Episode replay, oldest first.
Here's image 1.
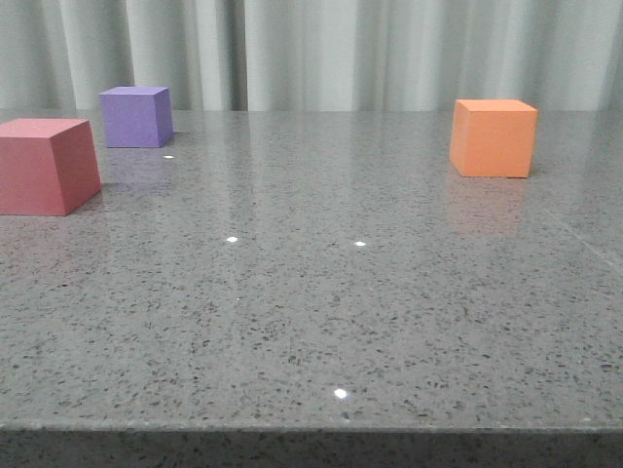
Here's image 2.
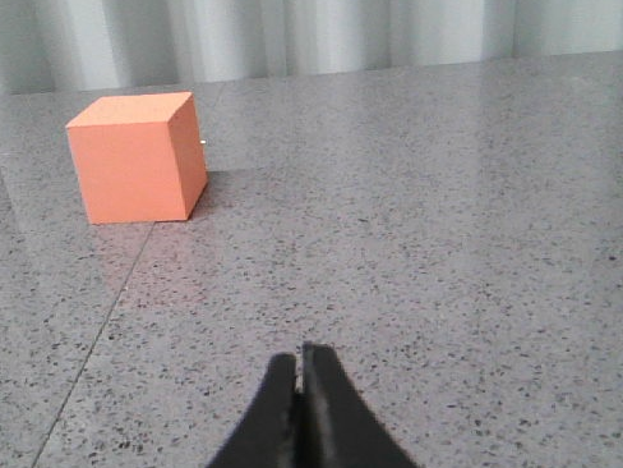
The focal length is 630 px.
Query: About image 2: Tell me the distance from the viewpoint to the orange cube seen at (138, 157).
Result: Approximately 0.363 m.
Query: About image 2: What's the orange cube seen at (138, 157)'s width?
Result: Approximately 0.084 m.
